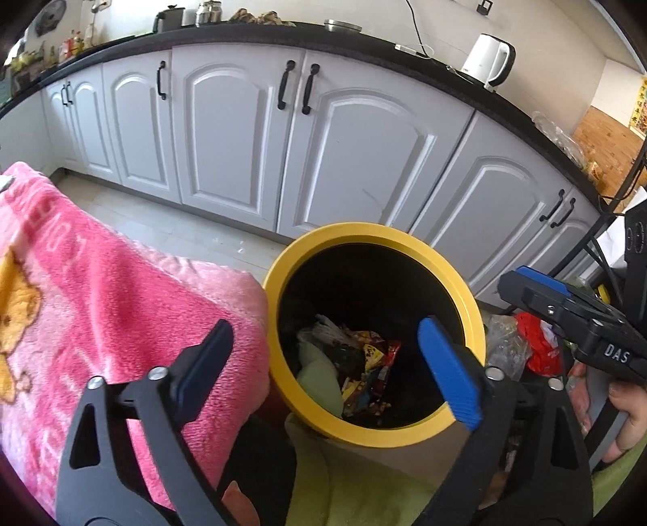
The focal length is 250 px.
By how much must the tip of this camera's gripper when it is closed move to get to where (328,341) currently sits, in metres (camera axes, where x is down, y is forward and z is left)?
(0.103, 0.265, -0.008)

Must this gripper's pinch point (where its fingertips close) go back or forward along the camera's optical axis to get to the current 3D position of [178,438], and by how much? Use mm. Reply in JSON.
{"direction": "back", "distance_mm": 87}

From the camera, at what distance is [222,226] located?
946 millimetres

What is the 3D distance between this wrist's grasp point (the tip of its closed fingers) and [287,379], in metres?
0.10

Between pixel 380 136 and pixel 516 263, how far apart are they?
24.92 inches

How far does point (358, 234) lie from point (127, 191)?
1.19 m

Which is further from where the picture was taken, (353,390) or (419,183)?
(419,183)

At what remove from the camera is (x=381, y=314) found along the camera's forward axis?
418 millimetres

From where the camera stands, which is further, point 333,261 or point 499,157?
point 499,157

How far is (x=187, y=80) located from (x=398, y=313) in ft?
2.51

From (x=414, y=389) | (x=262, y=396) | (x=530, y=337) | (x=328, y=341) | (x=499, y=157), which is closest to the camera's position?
(x=262, y=396)

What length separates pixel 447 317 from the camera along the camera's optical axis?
311 mm

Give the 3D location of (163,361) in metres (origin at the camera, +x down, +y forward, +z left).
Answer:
(0.069, 0.129, 0.105)

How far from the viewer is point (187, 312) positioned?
155mm

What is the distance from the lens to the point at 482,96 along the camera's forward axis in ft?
1.18

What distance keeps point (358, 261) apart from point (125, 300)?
0.29 metres

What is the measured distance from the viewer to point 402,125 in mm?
488

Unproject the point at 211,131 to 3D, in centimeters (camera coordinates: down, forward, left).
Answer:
(-36.0, 59.8, 31.9)

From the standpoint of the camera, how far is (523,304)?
111mm

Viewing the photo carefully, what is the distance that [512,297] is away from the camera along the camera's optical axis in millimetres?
119

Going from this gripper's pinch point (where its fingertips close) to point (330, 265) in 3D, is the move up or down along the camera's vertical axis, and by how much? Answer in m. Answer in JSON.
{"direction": "up", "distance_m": 0.024}

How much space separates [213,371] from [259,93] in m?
0.61

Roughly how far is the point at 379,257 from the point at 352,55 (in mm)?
418

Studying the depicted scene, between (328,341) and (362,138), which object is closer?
(328,341)

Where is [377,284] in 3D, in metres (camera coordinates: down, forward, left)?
(0.042, 0.383, -0.085)

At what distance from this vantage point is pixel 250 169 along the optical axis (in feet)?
2.22

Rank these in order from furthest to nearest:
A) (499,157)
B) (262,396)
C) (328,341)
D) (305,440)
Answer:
1. (499,157)
2. (328,341)
3. (305,440)
4. (262,396)
